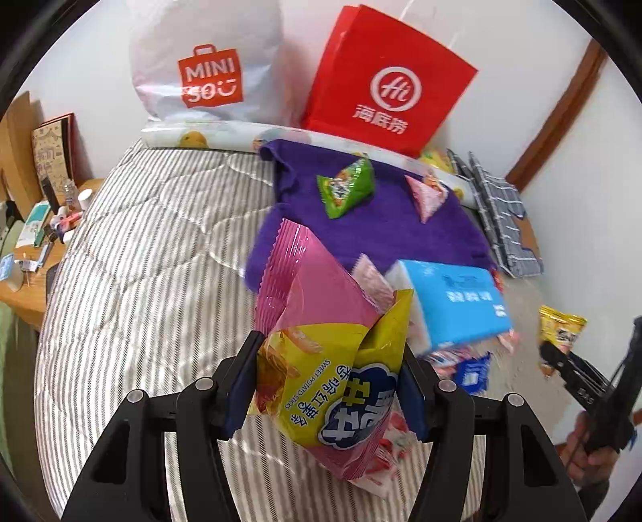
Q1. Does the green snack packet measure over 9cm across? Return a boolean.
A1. false

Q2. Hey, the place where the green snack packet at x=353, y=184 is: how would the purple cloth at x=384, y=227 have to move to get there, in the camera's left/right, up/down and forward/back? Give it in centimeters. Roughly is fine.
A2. left by 5, then up by 5, then back by 4

